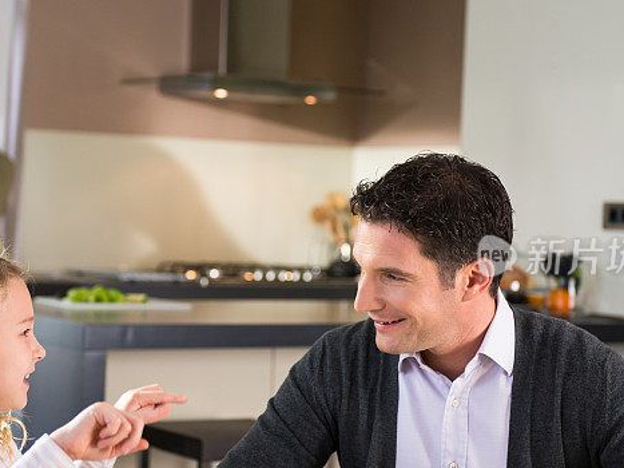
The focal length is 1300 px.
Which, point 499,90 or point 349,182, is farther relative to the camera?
point 349,182

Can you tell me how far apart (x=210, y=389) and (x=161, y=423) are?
26 centimetres

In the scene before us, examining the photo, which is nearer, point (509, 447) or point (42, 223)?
point (509, 447)

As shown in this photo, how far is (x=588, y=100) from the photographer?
3943mm

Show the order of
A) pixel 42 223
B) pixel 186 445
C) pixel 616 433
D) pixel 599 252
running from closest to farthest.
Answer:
pixel 616 433 < pixel 186 445 < pixel 599 252 < pixel 42 223

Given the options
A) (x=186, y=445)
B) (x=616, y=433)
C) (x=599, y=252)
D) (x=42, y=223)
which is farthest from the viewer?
(x=42, y=223)

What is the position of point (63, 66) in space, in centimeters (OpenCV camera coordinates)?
(-104, -71, 543)

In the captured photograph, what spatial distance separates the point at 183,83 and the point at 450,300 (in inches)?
149

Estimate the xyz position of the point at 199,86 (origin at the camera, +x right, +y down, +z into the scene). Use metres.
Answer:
(-0.47, -0.62, 5.46)

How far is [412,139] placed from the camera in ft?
19.3

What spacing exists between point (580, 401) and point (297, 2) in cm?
445

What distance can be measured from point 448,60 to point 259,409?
8.98 feet

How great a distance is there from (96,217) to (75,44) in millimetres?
734

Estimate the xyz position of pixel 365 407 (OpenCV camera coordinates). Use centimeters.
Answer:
(8, 26, 194)

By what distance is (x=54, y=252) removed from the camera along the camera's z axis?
17.7 feet

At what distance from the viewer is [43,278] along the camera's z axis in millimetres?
4874

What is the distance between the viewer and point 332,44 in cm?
618

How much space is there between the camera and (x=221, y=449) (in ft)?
9.10

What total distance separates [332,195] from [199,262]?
0.73 meters

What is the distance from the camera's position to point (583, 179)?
397cm

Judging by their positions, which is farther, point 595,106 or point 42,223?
point 42,223

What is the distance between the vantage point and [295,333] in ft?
10.9

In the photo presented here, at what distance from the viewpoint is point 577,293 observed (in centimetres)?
402
